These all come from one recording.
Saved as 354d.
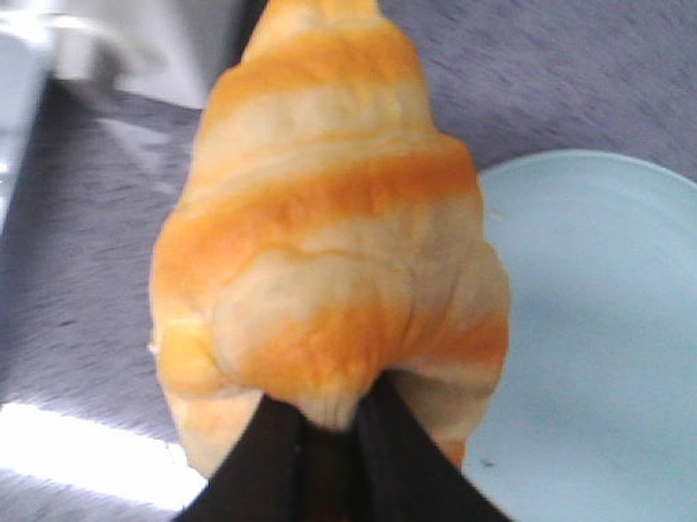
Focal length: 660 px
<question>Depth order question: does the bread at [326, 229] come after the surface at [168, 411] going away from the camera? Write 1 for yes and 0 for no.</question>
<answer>0</answer>
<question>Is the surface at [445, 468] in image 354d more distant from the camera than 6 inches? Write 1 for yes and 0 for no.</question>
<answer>0</answer>
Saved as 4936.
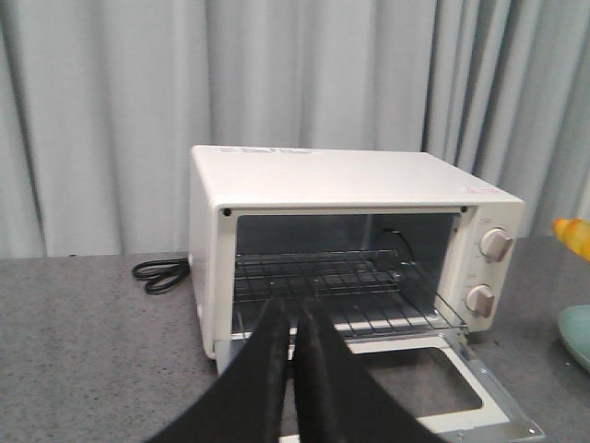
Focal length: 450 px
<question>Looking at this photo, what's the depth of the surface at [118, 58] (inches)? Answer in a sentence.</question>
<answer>The distance from the camera to the surface at [118, 58] is 24.6 inches.</answer>
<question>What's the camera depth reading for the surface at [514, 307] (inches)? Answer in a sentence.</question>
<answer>The distance from the camera to the surface at [514, 307] is 27.1 inches.</answer>
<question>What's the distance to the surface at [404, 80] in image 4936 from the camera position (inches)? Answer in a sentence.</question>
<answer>From the look of it, the surface at [404, 80] in image 4936 is 31.1 inches from the camera.</answer>
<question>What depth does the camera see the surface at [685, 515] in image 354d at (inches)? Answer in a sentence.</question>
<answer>From the look of it, the surface at [685, 515] in image 354d is 11.9 inches from the camera.</answer>
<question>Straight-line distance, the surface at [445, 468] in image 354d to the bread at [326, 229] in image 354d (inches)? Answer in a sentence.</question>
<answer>The Euclidean distance from the surface at [445, 468] in image 354d to the bread at [326, 229] in image 354d measures 1.5 inches.</answer>
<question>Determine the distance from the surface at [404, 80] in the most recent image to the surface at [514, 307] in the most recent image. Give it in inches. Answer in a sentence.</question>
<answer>The 3D distance between the surface at [404, 80] in the most recent image and the surface at [514, 307] in the most recent image comes to 16.0 inches.</answer>
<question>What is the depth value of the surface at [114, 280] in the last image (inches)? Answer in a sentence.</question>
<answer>The photo places the surface at [114, 280] in the last image at a depth of 25.4 inches.</answer>
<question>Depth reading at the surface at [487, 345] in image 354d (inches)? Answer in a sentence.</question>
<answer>The surface at [487, 345] in image 354d appears at a camera distance of 4.7 inches.</answer>
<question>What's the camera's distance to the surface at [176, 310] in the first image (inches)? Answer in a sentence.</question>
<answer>The camera sees the surface at [176, 310] in the first image at a depth of 4.2 inches.</answer>
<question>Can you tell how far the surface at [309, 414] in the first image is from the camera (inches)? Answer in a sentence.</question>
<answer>The depth at the surface at [309, 414] in the first image is 3.8 inches.</answer>
